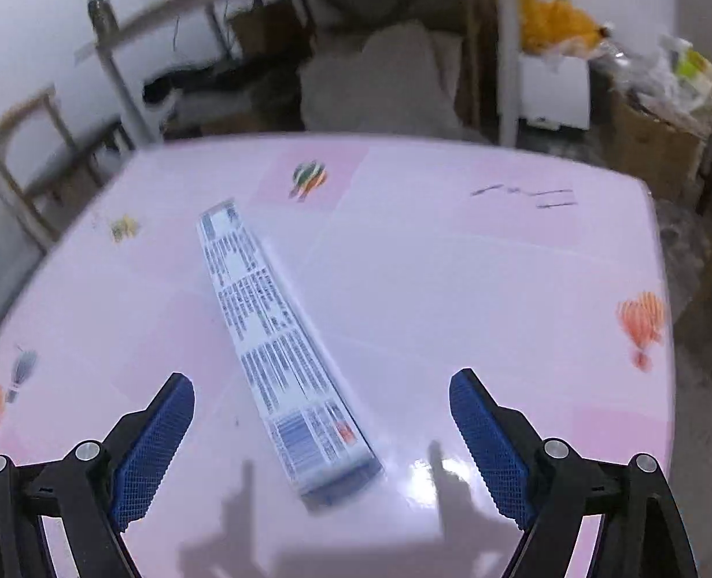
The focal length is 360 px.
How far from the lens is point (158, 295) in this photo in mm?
273

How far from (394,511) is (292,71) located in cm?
113.8

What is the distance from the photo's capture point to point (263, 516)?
0.158 metres

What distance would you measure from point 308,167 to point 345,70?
77.5cm

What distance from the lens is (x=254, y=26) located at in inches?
45.03

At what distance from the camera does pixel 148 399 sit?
8.29 inches

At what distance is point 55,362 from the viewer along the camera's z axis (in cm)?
24.4

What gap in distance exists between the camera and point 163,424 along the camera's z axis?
3.28 inches

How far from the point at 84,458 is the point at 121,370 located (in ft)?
0.699

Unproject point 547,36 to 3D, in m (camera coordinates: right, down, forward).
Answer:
(0.750, -0.930, 0.934)

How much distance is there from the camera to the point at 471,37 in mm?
918

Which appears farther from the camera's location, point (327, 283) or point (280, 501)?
point (327, 283)

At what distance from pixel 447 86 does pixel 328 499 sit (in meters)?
1.187

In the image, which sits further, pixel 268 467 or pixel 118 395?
pixel 118 395

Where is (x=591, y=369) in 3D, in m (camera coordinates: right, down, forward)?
(0.145, 0.049, 0.178)

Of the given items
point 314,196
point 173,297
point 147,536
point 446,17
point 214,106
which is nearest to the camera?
point 147,536

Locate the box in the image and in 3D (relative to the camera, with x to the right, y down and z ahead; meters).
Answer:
(281,349), at (-0.037, 0.031, 0.175)

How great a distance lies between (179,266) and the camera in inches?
11.49
